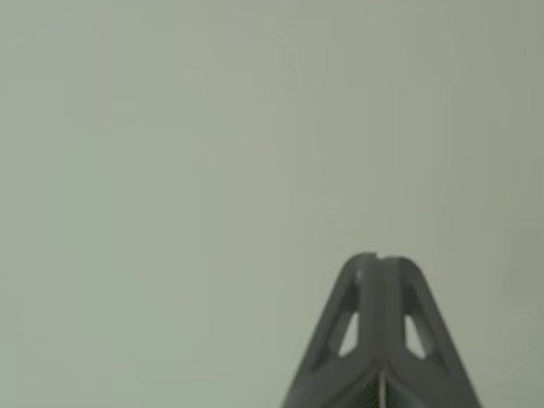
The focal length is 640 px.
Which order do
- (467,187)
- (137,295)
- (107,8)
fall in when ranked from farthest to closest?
(137,295), (467,187), (107,8)

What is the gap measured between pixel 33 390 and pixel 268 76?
0.484m

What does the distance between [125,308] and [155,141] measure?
8.23 inches

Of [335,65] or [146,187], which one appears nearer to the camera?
[335,65]

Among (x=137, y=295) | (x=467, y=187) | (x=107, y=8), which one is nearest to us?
(x=107, y=8)

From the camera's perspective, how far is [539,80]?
0.599 metres

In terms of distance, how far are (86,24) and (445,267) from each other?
44.5 centimetres

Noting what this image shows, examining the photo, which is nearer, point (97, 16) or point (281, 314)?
point (97, 16)

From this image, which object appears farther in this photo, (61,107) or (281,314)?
(281,314)

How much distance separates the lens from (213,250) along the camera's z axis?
709 mm

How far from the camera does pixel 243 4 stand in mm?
586

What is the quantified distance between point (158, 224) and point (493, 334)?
0.420 meters

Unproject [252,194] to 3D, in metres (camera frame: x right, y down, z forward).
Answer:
(-0.019, -0.009, 0.677)

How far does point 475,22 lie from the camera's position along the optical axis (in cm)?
57.8

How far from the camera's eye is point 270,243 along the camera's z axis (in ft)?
2.309

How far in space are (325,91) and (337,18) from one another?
7.0cm

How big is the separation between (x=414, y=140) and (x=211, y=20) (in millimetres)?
227

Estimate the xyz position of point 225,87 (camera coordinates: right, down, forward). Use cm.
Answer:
(-4.3, -11.0, 62.2)

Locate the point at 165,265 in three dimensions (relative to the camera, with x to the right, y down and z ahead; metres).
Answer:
(-0.114, 0.068, 0.719)

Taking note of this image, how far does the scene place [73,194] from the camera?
2.219 ft

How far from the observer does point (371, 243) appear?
69.7 centimetres

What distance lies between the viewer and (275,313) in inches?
29.52

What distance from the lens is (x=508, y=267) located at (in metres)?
0.711
